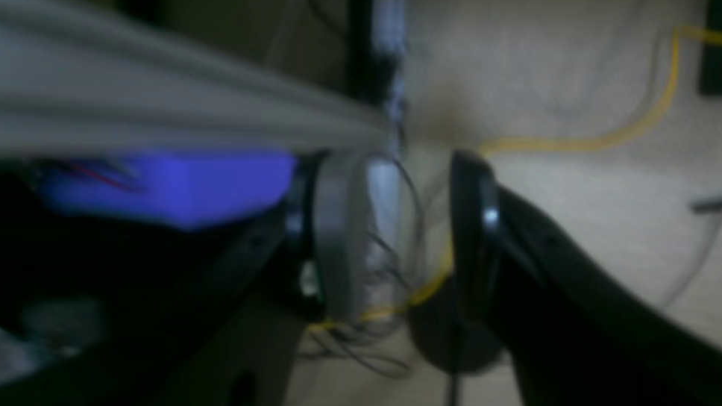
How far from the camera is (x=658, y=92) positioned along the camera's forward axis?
48.0 centimetres

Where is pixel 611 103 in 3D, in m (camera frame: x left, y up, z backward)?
(-0.325, 0.129, -0.497)

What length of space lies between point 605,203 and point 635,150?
7.9cm

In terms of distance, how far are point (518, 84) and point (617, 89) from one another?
4.89 inches

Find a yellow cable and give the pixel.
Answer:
(598, 139)

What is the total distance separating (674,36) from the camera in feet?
1.527

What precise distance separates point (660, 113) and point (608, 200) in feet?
0.419

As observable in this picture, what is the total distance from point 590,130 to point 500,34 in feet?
0.571

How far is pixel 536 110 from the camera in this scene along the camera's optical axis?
524 millimetres

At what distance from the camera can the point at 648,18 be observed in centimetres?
47.0

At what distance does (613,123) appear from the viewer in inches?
19.68

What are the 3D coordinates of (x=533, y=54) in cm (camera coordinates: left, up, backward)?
(-22.8, 19.5, -51.5)

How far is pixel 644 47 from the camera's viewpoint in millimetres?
477

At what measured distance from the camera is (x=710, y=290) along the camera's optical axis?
19.37 inches

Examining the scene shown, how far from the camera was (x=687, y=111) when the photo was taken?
476 millimetres
